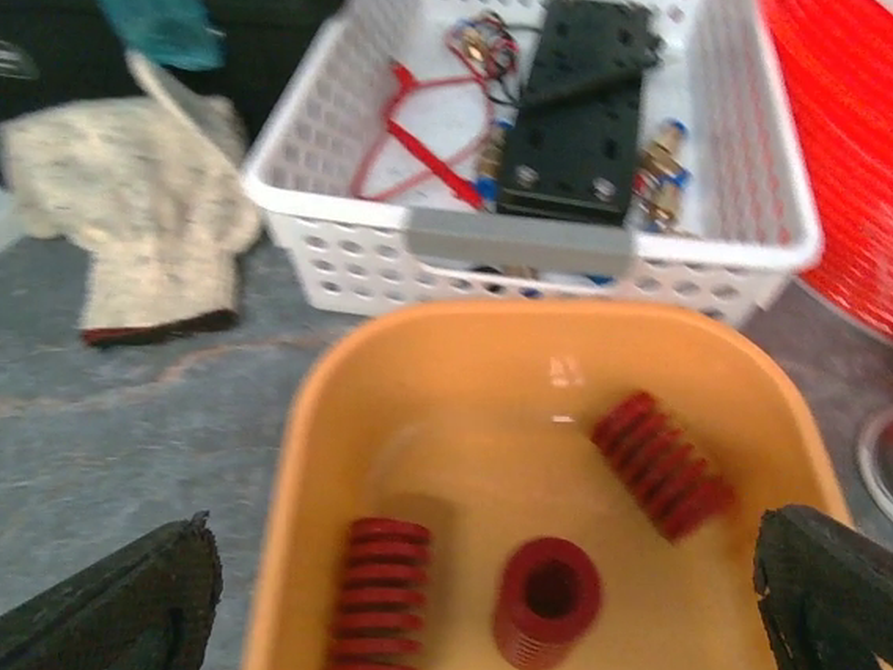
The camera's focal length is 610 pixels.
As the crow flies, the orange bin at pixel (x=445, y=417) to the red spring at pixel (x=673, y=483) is 9.1 cm.
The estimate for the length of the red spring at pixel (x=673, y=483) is 5.0 cm.
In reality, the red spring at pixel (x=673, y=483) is 2.9 cm wide.
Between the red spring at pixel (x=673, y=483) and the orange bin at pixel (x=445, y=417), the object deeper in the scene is the orange bin.
